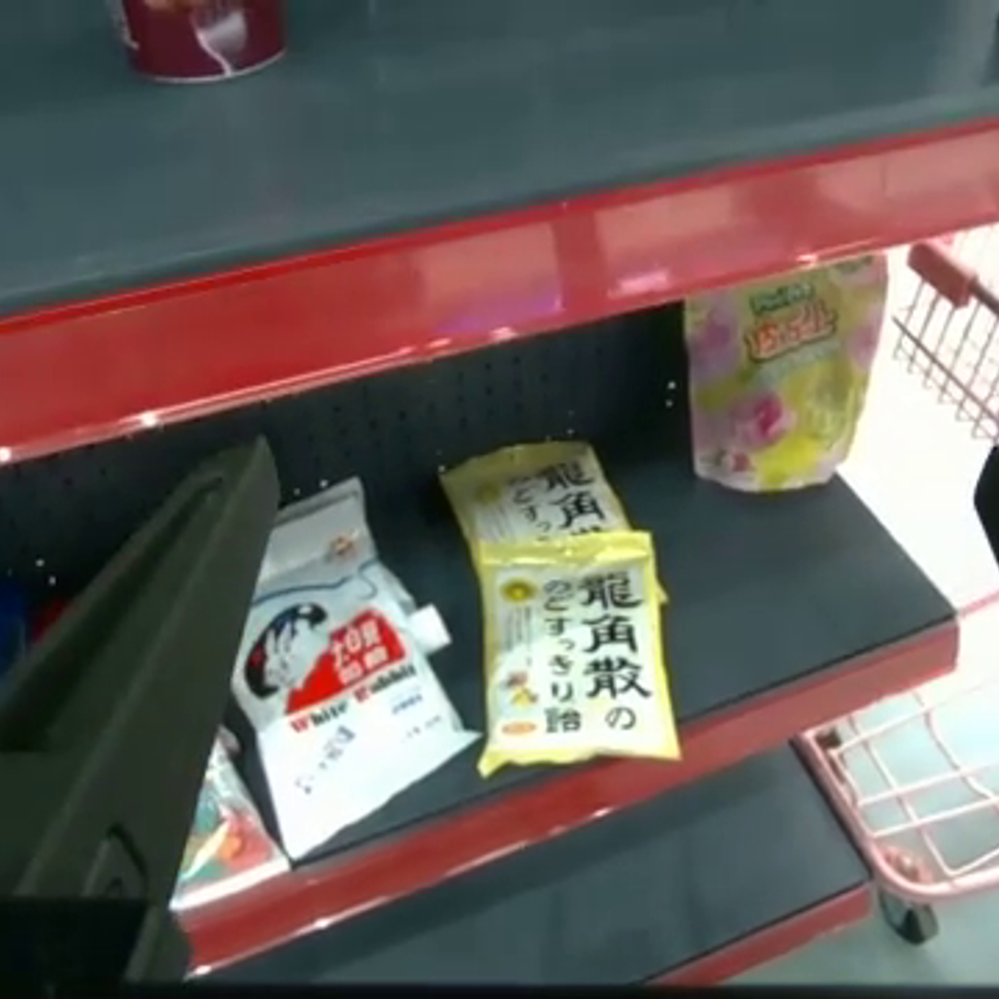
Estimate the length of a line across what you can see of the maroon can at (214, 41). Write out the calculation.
True span ≈ 6.3 cm
Endpoints: (123, 41), (284, 41)
Apparent span = 284 - 123 = 161 px
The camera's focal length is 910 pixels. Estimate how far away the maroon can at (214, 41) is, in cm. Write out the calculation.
Distance from the camera = focal length * true span / apparent span = 910 * 6.3 / 161 = 35.6 cm
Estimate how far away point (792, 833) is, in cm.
96.6
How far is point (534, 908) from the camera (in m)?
0.918
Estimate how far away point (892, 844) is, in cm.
99.8
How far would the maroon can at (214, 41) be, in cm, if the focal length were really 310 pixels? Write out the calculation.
Distance from the camera = focal length * true span / apparent span = 310 * 6.3 / 161 = 12.1 cm
